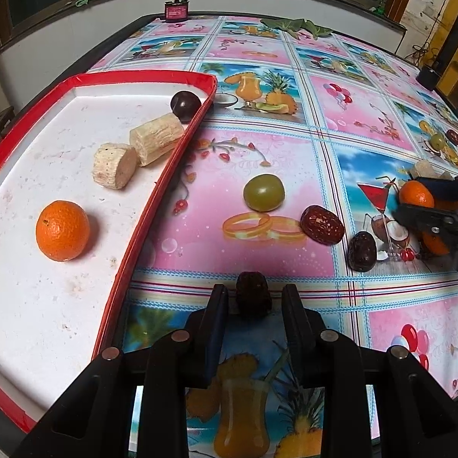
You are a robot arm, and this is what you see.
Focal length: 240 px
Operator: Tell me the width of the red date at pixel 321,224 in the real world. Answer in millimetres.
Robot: That'd be about 22 mm.
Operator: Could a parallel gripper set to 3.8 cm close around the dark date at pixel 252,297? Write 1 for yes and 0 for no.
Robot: 1
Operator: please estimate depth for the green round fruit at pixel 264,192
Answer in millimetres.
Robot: Roughly 144 mm from the viewpoint.
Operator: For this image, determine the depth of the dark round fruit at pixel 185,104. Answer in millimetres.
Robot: Around 170 mm.
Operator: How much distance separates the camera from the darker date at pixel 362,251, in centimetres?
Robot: About 13.6 cm from the camera.
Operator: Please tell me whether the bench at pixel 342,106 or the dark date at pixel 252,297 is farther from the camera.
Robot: The bench, by depth.
